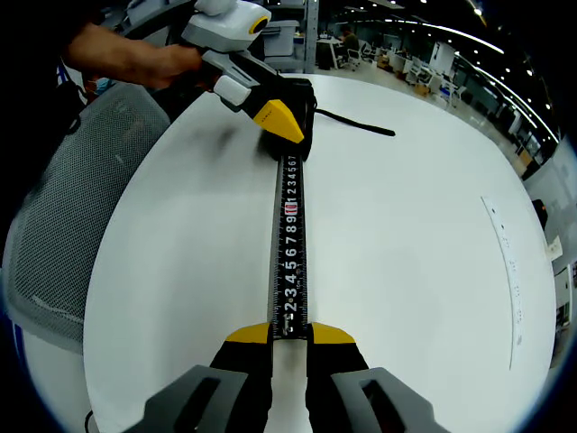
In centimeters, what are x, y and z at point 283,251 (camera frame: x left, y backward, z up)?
(0.6, -13.4, -1.5)

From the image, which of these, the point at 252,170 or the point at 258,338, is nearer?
the point at 258,338

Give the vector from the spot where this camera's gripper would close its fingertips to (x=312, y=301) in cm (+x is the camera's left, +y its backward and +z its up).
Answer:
(-1.2, -1.6, 0.6)

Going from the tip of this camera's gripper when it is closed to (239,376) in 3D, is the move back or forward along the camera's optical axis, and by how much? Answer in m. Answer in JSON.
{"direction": "back", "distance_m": 0.073}

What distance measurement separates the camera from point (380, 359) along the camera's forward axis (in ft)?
0.38

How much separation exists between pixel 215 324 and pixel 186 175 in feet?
0.58

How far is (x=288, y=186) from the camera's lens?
0.542 ft

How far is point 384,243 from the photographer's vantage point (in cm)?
16.6

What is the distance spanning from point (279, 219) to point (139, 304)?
0.522 ft

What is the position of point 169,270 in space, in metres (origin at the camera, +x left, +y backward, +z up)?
(0.113, -0.148, -0.037)

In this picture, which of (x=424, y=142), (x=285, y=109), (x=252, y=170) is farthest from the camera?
(x=424, y=142)

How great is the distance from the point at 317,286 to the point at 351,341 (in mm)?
67

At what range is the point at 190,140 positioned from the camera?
0.813 feet

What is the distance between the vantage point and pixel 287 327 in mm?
107

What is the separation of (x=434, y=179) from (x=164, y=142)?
43.7 cm

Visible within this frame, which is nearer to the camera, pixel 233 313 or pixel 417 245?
pixel 233 313

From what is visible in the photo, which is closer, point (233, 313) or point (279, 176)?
point (233, 313)

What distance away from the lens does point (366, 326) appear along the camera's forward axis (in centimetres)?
13.1

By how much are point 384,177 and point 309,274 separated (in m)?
0.15

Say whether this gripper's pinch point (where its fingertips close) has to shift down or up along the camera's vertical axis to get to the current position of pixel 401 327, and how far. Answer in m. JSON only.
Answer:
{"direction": "down", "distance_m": 0.021}

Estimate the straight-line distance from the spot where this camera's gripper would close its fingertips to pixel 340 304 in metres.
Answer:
0.04

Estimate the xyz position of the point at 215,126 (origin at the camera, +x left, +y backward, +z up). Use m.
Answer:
(0.127, -0.265, 0.171)

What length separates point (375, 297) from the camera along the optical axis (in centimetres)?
14.2

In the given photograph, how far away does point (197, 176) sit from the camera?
0.671ft

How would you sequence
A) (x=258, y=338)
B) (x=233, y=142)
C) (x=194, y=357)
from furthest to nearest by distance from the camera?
(x=233, y=142)
(x=194, y=357)
(x=258, y=338)

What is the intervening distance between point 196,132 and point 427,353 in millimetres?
421

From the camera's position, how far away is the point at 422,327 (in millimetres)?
127
